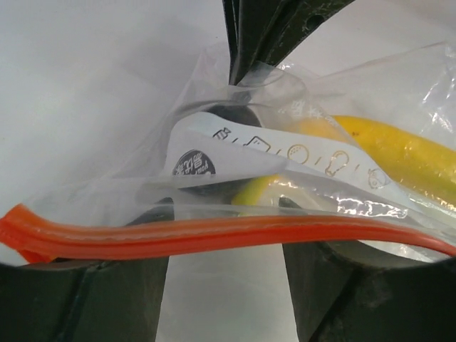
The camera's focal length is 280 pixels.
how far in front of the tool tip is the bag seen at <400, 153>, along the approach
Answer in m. 0.031 metres along the approach axis.
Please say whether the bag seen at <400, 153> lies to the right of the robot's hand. yes
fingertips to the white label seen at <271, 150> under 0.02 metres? no
